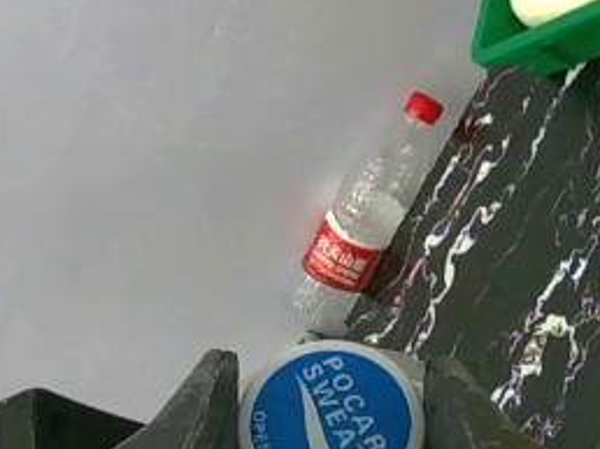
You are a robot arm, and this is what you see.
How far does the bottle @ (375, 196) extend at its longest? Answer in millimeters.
approx. 242 millimeters
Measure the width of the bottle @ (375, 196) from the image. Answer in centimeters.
approx. 5.9 centimeters
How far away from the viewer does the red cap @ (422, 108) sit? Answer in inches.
approx. 31.1 inches
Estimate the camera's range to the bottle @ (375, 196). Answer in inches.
approx. 32.3 inches
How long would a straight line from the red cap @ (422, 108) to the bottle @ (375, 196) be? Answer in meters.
approx. 0.090 meters
